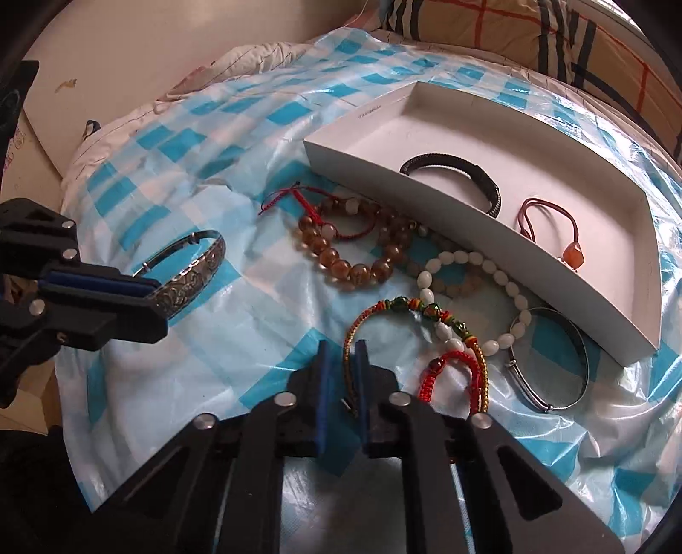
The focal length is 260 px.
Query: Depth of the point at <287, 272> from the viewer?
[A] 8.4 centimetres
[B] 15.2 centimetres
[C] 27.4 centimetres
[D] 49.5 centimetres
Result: [B] 15.2 centimetres
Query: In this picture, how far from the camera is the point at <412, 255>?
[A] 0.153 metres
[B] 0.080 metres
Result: [A] 0.153 metres
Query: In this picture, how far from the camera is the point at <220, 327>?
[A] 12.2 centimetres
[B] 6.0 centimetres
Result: [A] 12.2 centimetres
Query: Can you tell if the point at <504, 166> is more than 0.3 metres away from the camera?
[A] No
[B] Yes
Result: [A] No
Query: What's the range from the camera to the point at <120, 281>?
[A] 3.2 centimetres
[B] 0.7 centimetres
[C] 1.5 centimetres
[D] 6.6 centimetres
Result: [D] 6.6 centimetres
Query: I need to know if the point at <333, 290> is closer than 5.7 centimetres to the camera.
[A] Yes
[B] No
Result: [B] No
